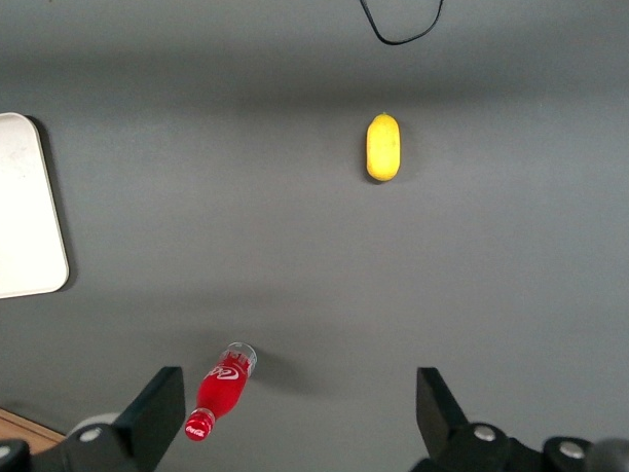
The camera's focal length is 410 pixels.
Range to the surface at <138, 221>? I need it in m. Return JSON.
Answer: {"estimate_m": 0.589}
The surface at <185, 212> is how far from the camera? I need it in m. Return JSON.
Answer: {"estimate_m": 0.583}
What's the range from the camera to the surface at <410, 271>? I need it in m. Return JSON.
Answer: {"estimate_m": 0.580}
